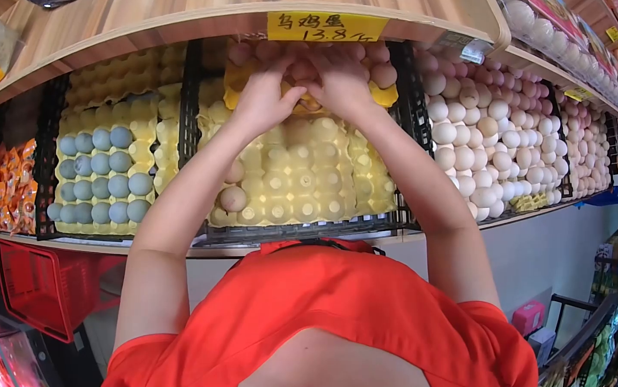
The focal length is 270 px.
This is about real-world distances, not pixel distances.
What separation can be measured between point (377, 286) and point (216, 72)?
0.482 metres

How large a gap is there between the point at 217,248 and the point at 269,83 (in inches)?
13.10

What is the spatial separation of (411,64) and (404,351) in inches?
18.32

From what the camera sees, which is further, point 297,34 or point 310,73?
point 310,73

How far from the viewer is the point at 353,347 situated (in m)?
0.185

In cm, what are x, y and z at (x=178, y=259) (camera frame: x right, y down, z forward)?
(-16.1, 8.4, 29.4)

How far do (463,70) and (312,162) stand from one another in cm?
39.6

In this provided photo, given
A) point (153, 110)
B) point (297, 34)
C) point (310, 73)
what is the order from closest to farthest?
point (297, 34), point (310, 73), point (153, 110)

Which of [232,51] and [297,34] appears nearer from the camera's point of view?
[297,34]

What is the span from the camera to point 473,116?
461 millimetres

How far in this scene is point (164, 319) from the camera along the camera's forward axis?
0.201 m

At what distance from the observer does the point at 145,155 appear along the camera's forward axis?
0.461 m

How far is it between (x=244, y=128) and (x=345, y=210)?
0.857 feet

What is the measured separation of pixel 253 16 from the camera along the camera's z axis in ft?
0.585

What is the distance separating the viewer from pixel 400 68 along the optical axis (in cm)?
44.0

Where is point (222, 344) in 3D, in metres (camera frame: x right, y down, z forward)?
(-0.067, 0.122, 0.181)

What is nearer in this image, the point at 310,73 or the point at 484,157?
the point at 310,73

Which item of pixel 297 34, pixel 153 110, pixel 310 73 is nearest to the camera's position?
pixel 297 34

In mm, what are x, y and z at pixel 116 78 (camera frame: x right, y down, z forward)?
(-416, -247, 422)

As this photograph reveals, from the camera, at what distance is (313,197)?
1.606 feet

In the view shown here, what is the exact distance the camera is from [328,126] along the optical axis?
468 mm

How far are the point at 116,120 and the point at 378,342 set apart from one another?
0.584 metres

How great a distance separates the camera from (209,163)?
0.292 metres
